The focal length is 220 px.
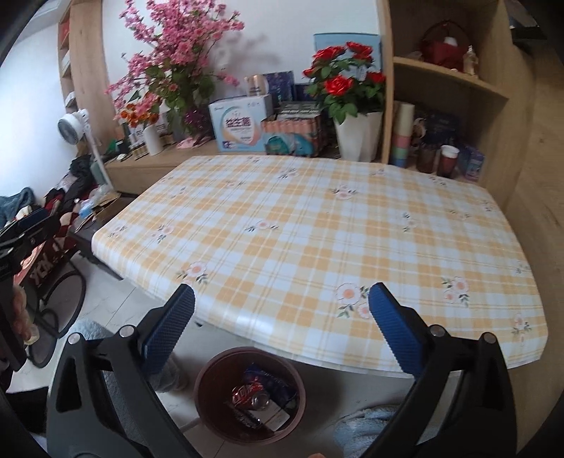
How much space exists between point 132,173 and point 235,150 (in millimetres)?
857

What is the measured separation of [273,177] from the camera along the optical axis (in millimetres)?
628

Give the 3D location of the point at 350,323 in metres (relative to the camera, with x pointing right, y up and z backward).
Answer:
(0.096, -0.138, -0.276)

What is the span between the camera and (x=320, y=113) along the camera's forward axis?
2.456ft

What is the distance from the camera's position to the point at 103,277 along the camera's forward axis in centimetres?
101.1

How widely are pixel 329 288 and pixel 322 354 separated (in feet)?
0.347

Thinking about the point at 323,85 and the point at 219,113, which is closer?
the point at 323,85

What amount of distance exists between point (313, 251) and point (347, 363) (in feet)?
0.683

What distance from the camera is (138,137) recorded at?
1.355 m

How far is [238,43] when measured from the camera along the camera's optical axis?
0.820 metres

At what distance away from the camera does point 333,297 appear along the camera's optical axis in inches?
12.34

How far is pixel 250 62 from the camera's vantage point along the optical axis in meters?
0.884

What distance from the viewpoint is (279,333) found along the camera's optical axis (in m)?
0.280

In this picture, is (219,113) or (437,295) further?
(219,113)

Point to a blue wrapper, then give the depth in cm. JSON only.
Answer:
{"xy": [279, 386], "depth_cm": 46.3}

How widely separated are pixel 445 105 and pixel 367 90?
0.486m

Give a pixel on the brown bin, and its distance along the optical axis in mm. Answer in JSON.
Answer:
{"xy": [212, 373], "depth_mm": 438}

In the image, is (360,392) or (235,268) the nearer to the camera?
(235,268)

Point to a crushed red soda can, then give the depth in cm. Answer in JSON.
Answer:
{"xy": [251, 396], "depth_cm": 44.3}

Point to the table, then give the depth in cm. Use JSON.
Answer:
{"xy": [317, 226], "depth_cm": 44.1}

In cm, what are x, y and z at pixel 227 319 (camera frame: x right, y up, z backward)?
(-8.5, -14.3, -30.5)
